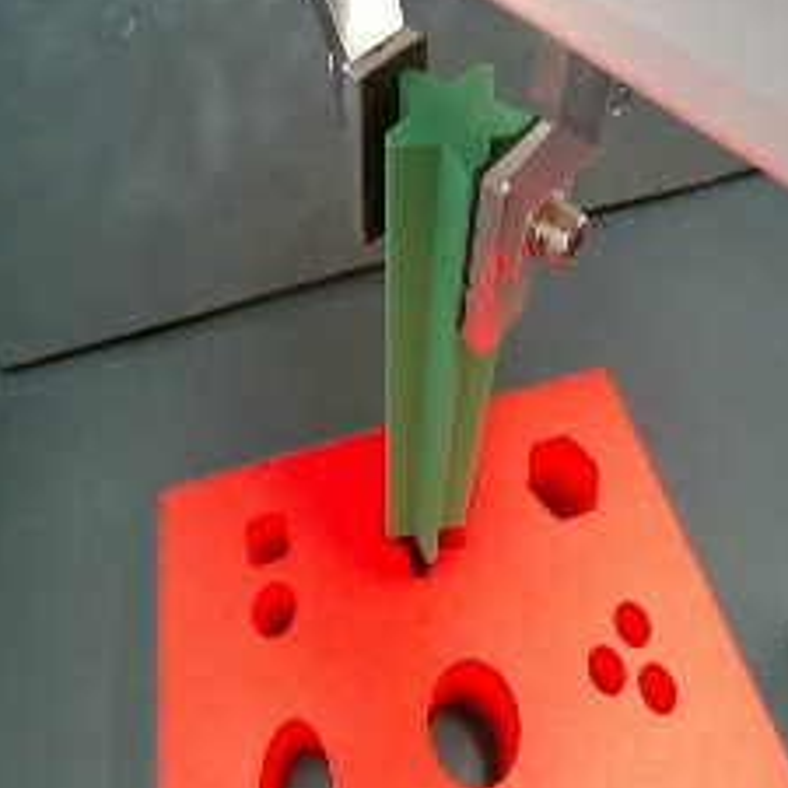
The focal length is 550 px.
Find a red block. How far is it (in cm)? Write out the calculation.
Location: (576, 611)
Opposite edges: (162, 593), (709, 593)
Apparent size = 709 - 162 = 547 px
Actual size: about 23.4 cm
Distance = focal length * actual size / apparent size = 550 * 23.4 / 547 = 23.5 cm
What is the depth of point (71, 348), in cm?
35.1
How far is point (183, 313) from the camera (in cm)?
36.5
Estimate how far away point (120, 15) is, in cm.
33.1
